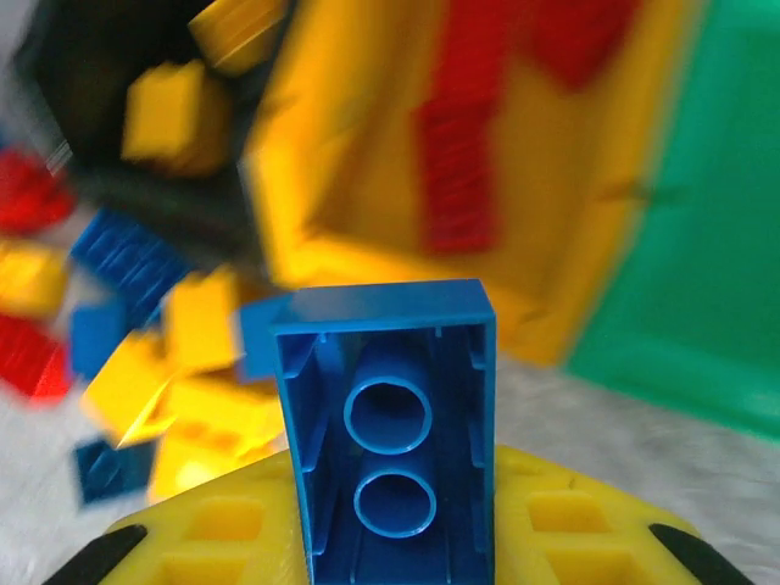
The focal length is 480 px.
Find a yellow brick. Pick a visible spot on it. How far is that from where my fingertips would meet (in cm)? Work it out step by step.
Where the fingertips would meet: at (397, 473), depth ≈ 9.3 cm
Yellow brick: at (201, 305), depth ≈ 21.5 cm
Ahead = object depth - fingertip depth = 21.5 - 9.3 = 12.2 cm
Right of the fingertips ≈ -8.7 cm
Down from the fingertips ≈ -3.0 cm
Total distance = √(ahead² + right² + down²) = √(12.2² + (-8.7)² + (-3.0)²) = 15.3 cm
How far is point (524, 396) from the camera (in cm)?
21.1
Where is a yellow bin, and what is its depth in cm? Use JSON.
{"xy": [332, 149], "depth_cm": 20.4}
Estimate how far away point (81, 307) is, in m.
0.250
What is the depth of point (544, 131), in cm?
21.6
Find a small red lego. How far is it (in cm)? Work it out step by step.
Pixel: (37, 201)
Edge pixels: (37, 160), (37, 230)
Size in the image = 230 - 160 = 70 px
True size ≈ 3.9 cm
Distance = focal length · true size / size in the image = 480 · 3.9 / 70 = 26.7 cm
